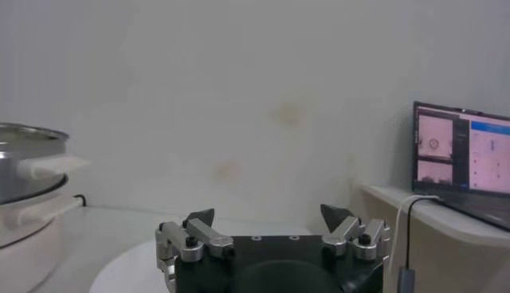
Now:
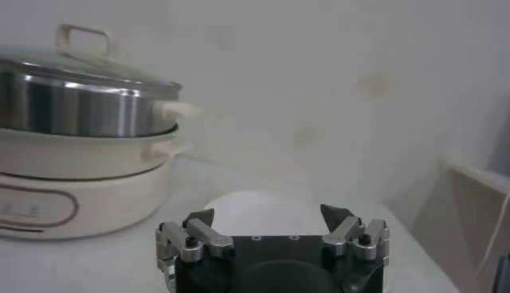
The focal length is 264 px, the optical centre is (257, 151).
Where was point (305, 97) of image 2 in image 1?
[220, 134]
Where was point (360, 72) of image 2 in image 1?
[269, 107]
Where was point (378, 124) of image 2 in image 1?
[292, 154]
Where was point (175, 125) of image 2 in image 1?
[63, 179]
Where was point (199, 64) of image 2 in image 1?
[106, 106]
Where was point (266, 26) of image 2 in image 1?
[175, 67]
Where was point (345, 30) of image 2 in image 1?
[251, 70]
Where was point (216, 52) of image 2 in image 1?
[124, 94]
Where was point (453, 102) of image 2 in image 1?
[351, 129]
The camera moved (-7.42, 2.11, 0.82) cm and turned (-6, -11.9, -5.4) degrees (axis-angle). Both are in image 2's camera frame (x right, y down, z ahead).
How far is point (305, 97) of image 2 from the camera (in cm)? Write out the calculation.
In image 1: (220, 134)
Lens distortion: small
Corrected for the turn = (220, 134) rotated by (6, 11.9, 5.4) degrees = (278, 105)
Parallax in x = 278 - 305 = -27 px
Pixels from centre = 278 - 257 = 21 px
Depth = (focal length * move right - pixels from centre * move ahead) / parallax = (264 * (-7.42) - 21 * 0.82) / (-27) = (-1958.88 - 17.22) / (-27) = -1976.1 / (-27) = 73.2 cm
